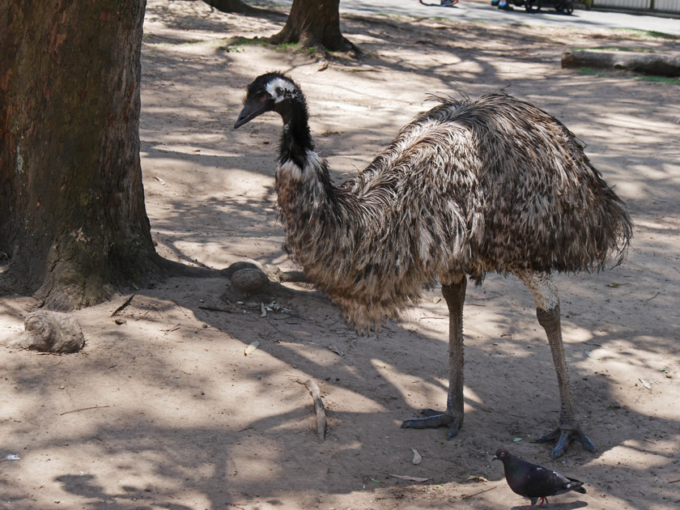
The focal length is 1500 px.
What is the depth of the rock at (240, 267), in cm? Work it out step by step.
Edge pixels: (223, 272), (259, 263)
Real size ≈ 28.7 cm
Apparent size = √((259 − 223)² + (272 − 263)²) = 37 px
Depth = focal length × real size ÷ apparent size = 1500 × 28.7 ÷ 37 = 1163.5 cm
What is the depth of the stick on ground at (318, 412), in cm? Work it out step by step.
Edge pixels: (299, 378), (323, 441)
Real size ≈ 38.4 cm
Apparent size = √((323 − 299)² + (441 − 378)²) = 67 px
Depth = focal length × real size ÷ apparent size = 1500 × 38.4 ÷ 67 = 859.7 cm
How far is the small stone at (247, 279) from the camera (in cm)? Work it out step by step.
Edge pixels: (230, 281), (269, 281)
Real size ≈ 28.3 cm
Apparent size = 269 − 230 = 39 px
Depth = focal length × real size ÷ apparent size = 1500 × 28.3 ÷ 39 = 1088.5 cm
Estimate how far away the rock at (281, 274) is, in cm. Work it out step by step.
Edge pixels: (262, 270), (307, 279)
Real size ≈ 36.9 cm
Apparent size = √((307 − 262)² + (279 − 270)²) = 46 px
Depth = focal length × real size ÷ apparent size = 1500 × 36.9 ÷ 46 = 1203.3 cm
